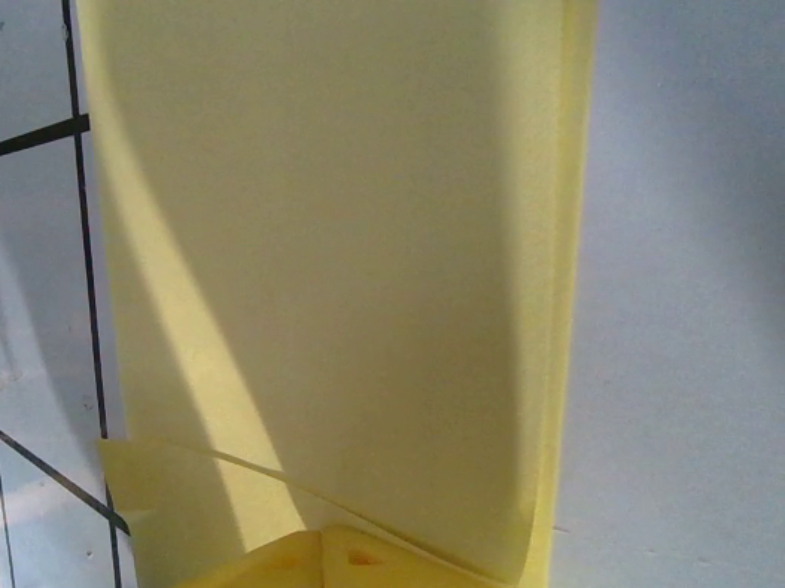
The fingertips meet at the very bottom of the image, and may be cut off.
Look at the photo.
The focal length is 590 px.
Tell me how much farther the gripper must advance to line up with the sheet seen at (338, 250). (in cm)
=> 1.3 centimetres
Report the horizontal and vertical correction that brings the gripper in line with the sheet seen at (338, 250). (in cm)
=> 0.2 centimetres right, then 4.7 centimetres up
